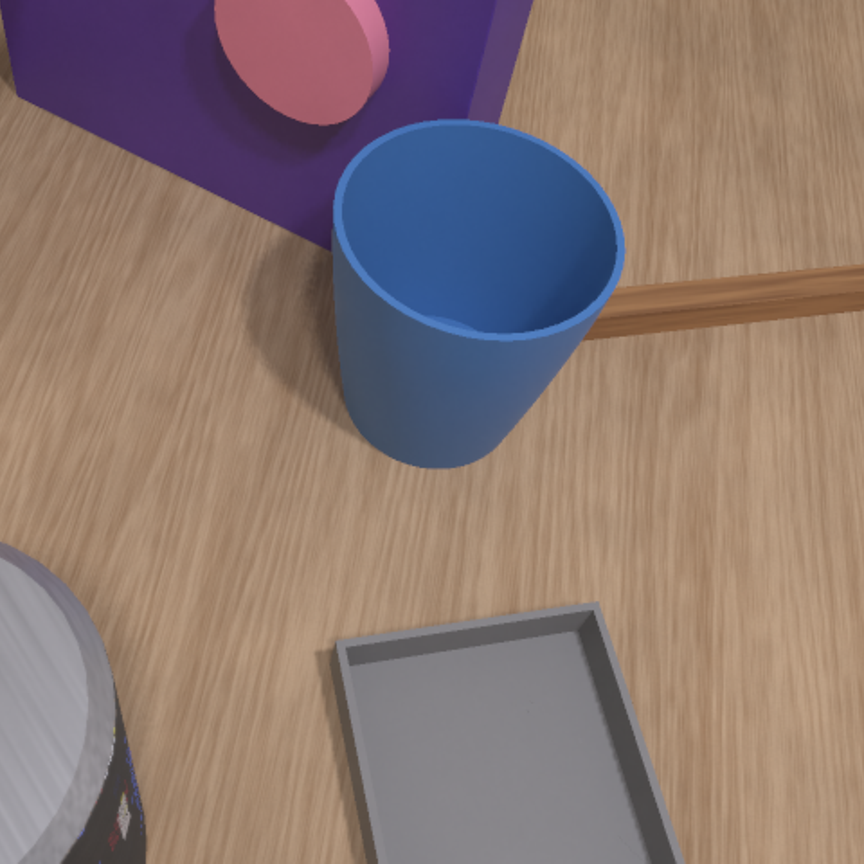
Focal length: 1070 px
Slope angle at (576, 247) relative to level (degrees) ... 84
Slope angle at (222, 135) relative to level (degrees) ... 90
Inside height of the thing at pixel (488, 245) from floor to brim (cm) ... 7.5
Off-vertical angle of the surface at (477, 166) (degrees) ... 6
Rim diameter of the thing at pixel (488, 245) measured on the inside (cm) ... 7.5
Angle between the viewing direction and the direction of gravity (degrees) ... 34
